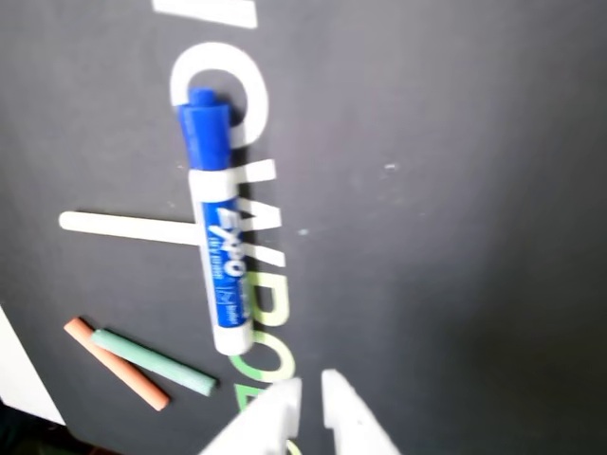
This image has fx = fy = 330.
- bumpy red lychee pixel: not in this picture
